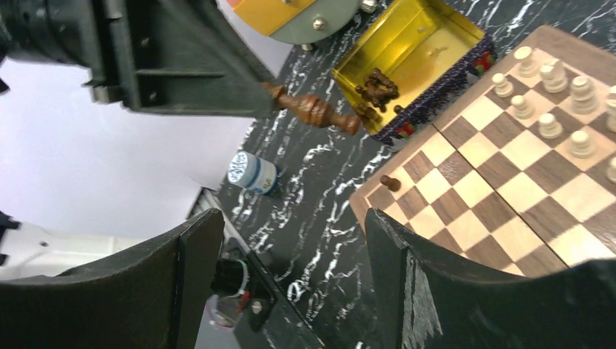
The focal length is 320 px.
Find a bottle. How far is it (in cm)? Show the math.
Pixel: (250, 171)
Opposite edges: (229, 164), (276, 183)
Size in pixels = √((276 - 229)² + (183 - 164)²) = 51 px
True size ≈ 9.5 cm
Depth = focal length × true size / size in pixels = 320 × 9.5 / 51 = 59.6 cm
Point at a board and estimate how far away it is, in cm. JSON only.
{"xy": [555, 189], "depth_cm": 26.5}
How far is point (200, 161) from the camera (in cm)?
77.3
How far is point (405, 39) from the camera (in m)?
0.468
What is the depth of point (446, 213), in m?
0.324
